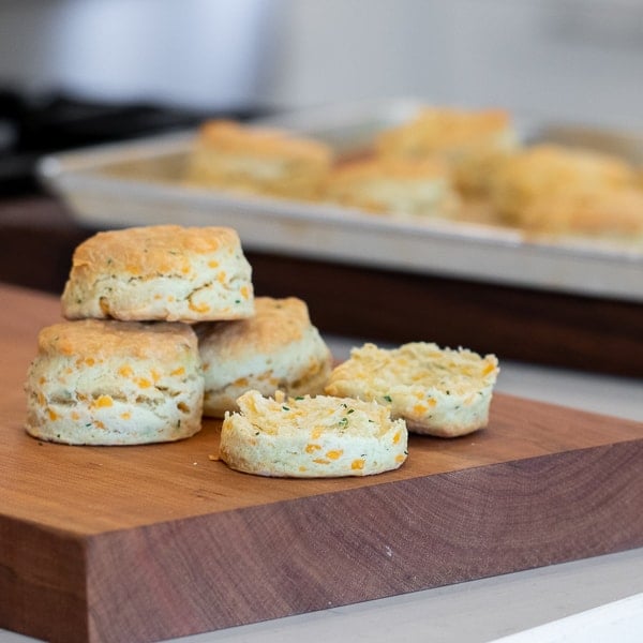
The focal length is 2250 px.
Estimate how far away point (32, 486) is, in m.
0.73
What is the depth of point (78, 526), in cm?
68.4
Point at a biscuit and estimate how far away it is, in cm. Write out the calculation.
Pixel: (161, 274)
Endpoints: (69, 279), (251, 272)
Span in the image = sqrt((251 - 69)^2 + (279 - 272)^2) = 182 px
Physical span: about 6.4 cm
Depth = focal length * physical span / span in the image = 2250 * 6.4 / 182 = 79.1 cm
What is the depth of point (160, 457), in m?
0.76
